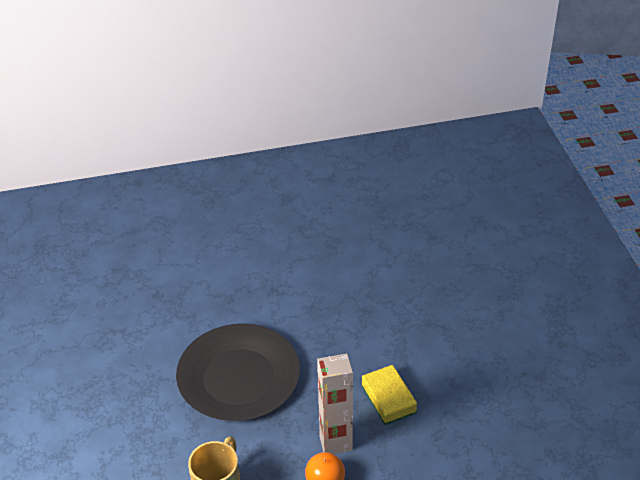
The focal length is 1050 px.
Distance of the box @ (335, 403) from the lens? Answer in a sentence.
The camera is separated from the box @ (335, 403) by 5.5 ft.

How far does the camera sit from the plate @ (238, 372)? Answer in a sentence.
From the viewpoint of this photo, the plate @ (238, 372) is 6.2 ft away.

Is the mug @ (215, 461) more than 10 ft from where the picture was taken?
No

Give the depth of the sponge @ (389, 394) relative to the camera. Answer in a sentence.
Along the camera's viewing axis, the sponge @ (389, 394) is 6.0 ft out.

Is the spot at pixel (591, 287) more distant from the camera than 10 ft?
No

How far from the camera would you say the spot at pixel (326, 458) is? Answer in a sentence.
The distance from the camera to the spot at pixel (326, 458) is 5.6 ft.

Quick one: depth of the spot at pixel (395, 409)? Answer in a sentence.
Measured from the camera, the spot at pixel (395, 409) is 5.9 ft away.

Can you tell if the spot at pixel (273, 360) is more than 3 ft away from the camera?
Yes

